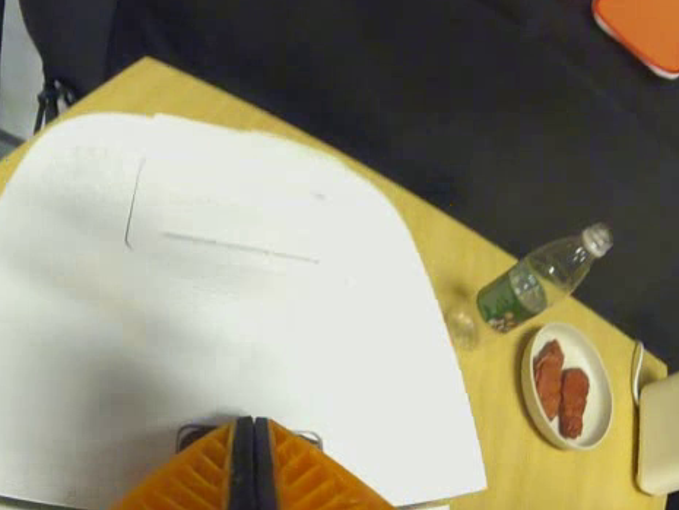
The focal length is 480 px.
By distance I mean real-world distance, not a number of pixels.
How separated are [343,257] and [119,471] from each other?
0.544 feet

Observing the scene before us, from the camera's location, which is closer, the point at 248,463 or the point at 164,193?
the point at 248,463

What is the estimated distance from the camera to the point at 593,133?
0.552 m

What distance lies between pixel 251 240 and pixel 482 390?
38.6cm

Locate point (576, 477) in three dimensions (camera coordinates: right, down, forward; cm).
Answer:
(31.8, 31.1, 47.7)

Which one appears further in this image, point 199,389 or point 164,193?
point 164,193

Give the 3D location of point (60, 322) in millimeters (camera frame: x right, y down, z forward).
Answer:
(-107, 31, 156)

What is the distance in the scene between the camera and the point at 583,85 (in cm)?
50.8

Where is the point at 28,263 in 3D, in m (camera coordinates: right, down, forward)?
(-0.129, 0.005, 0.164)

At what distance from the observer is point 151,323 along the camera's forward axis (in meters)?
0.176

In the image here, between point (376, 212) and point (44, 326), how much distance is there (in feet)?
0.673

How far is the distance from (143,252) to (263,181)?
3.72 inches

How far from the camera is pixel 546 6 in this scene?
449mm

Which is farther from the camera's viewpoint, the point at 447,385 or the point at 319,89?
the point at 319,89

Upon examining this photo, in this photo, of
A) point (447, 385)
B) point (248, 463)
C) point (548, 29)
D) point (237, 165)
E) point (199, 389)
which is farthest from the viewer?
point (548, 29)

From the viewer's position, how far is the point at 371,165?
73.3 cm

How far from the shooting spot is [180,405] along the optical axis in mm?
158

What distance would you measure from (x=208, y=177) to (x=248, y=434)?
0.550 ft

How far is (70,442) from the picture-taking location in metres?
0.128

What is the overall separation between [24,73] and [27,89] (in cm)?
6.1

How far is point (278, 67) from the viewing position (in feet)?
2.123

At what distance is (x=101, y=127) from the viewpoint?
0.236 m

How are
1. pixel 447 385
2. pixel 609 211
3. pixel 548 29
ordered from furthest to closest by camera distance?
pixel 609 211
pixel 548 29
pixel 447 385
